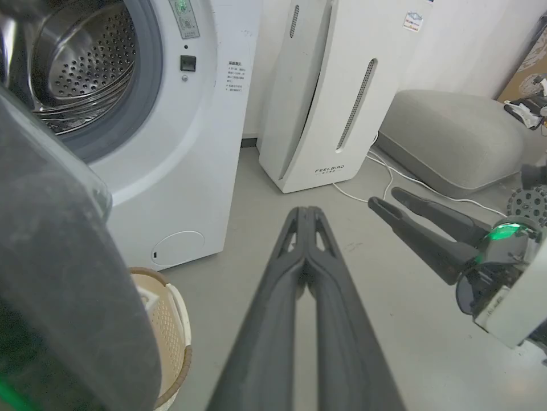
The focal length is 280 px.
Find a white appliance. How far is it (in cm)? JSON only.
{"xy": [351, 37], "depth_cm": 70.1}
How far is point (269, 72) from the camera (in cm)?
102.5
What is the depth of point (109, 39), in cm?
58.2
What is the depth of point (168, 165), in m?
0.478
